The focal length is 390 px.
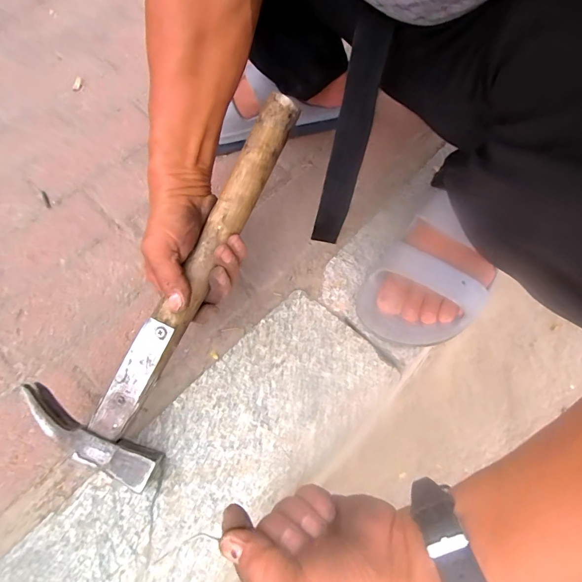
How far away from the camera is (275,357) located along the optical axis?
0.413 meters

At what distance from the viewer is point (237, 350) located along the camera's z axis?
421 millimetres

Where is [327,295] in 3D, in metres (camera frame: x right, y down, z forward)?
(0.042, 0.005, 0.446)

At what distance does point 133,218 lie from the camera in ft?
1.668

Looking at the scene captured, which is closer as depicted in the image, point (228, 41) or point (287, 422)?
point (228, 41)

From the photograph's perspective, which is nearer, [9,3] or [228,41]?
[228,41]

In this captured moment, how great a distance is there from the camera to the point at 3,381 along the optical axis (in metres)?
0.411

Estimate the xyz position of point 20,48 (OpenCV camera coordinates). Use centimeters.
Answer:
(-49.2, -44.2, 70.1)

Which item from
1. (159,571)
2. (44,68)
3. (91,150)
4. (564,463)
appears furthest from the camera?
(44,68)

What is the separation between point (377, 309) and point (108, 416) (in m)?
0.274

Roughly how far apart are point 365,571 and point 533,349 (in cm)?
60.0

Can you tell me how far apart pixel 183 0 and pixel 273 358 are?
33.0cm

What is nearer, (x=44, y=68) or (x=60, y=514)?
(x=60, y=514)

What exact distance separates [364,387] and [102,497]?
0.269 metres

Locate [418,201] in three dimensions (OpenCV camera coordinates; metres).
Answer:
(0.165, -0.116, 0.500)

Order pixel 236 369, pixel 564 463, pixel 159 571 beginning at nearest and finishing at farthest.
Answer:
pixel 564 463, pixel 159 571, pixel 236 369

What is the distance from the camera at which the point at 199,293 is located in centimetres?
37.3

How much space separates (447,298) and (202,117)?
29.5cm

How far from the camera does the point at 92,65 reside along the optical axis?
2.207ft

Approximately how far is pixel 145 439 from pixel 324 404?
0.181 meters

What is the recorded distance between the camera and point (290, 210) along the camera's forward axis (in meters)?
0.518

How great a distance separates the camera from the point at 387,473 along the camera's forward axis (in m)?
0.581

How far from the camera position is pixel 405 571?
0.222 metres
